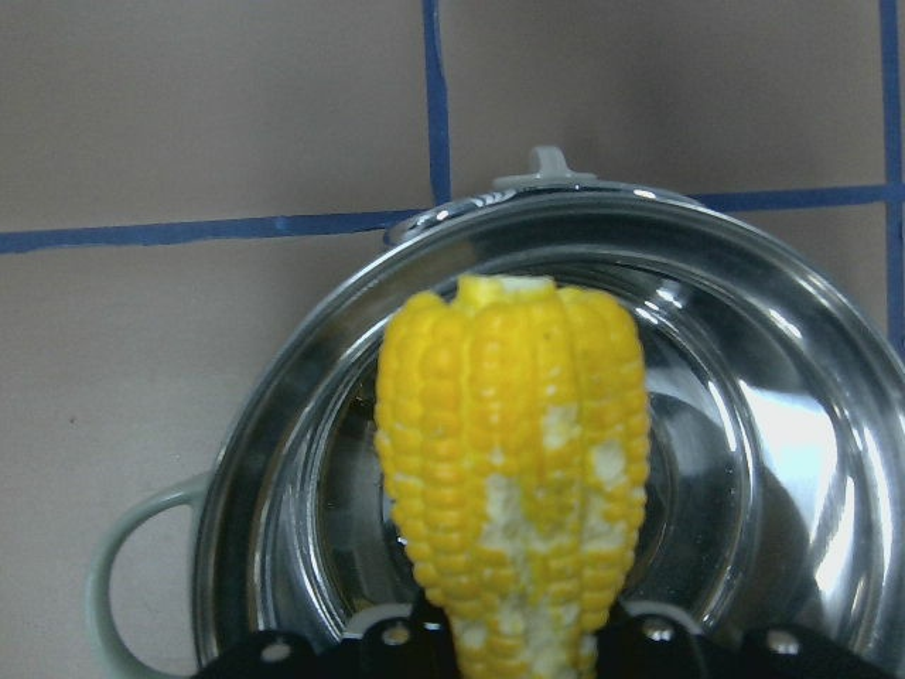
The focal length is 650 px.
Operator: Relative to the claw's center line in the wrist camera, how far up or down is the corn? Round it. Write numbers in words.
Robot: four centimetres up
